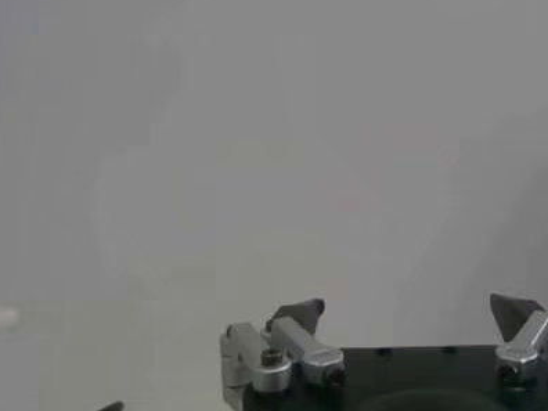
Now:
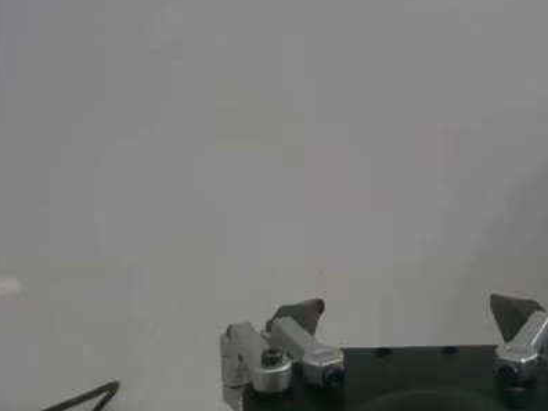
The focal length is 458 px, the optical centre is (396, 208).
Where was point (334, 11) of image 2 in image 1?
[329, 21]
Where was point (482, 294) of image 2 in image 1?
[482, 295]
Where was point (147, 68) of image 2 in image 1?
[143, 84]
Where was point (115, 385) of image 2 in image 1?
[119, 405]
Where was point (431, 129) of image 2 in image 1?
[430, 136]
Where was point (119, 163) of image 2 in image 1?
[118, 181]
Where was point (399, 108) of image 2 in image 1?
[397, 116]
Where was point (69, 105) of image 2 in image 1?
[66, 124]
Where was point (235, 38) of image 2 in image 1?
[231, 50]
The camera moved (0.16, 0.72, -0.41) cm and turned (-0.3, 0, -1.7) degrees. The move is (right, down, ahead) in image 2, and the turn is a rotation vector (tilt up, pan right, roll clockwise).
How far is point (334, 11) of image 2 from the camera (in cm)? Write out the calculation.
Same point in image 1: (329, 21)
Lens distortion: small
With the camera's turn undone = (329, 21) rotated by (0.3, 0, 1.7) degrees = (334, 16)
Disparity in y = 16 - 11 = 5 px, too small to triangulate
Estimated depth ≈ 55.2 cm
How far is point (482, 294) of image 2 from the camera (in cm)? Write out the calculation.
Same point in image 1: (482, 295)
Lens distortion: small
With the camera's turn undone = (482, 295) rotated by (0.3, 0, 1.7) degrees = (479, 295)
Disparity in x = 479 - 482 = -3 px, too small to triangulate
Estimated depth ≈ 56.4 cm
